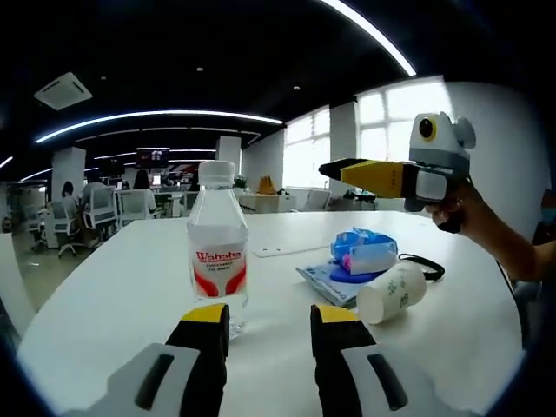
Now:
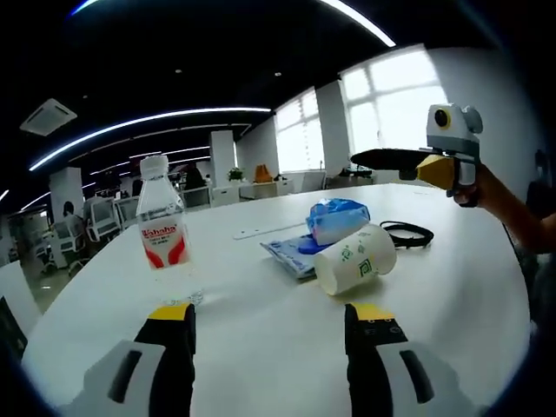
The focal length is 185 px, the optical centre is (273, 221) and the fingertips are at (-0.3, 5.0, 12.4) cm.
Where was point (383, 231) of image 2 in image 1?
[416, 267]
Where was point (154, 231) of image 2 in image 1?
[215, 255]
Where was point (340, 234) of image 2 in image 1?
[372, 265]
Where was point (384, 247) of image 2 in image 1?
[419, 283]
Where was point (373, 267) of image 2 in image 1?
[409, 300]
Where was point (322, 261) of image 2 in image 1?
[369, 293]
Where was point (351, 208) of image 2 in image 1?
[383, 242]
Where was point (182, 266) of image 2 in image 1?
[237, 295]
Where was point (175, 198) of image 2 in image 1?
[241, 217]
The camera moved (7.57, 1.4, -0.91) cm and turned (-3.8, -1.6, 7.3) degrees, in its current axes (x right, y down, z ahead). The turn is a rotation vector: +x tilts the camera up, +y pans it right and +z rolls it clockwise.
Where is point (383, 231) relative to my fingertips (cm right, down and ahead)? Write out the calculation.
Match in image 1: (416, 267)
Lens distortion: too large to triangulate
Estimated depth ≈ 19.4 cm
Right of the camera ≈ 13.2 cm
Down from the camera ≈ 1.2 cm
Offset = (right, down, depth) − fingertips = (13.2, 1.2, 19.4) − (-0.3, 5.0, 12.4) = (13.5, -3.8, 7.0) cm
Between the fingers? no
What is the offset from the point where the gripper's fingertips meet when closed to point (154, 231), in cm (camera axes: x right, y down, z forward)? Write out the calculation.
Match in image 1: (215, 255)
Lens distortion: too large to triangulate
Estimated depth ≈ 15.1 cm
Right of the camera ≈ -11.5 cm
Down from the camera ≈ 0.9 cm
Offset = (right, down, depth) − fingertips = (-11.5, 0.9, 15.1) − (-0.3, 5.0, 12.4) = (-11.2, -4.1, 2.7) cm
Between the fingers? no
